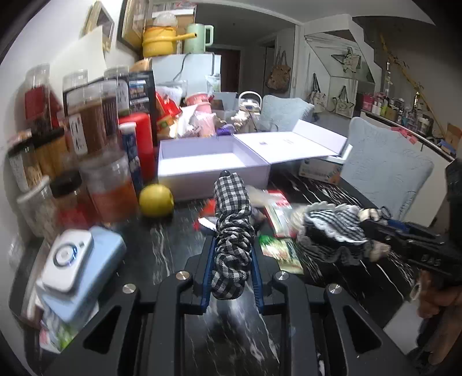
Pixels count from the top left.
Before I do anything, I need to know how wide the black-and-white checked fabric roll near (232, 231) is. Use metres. My estimate is 0.024 metres.
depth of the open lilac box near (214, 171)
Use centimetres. It's about 32.3 centimetres away.
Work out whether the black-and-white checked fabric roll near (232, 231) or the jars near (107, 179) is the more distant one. That would be the jars.
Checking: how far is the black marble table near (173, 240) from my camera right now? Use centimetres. I'd estimate 25.1 centimetres.
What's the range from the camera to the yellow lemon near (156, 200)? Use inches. It's about 10.3 inches away.
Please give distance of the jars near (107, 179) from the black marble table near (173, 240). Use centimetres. Straight line: 13.5 centimetres.
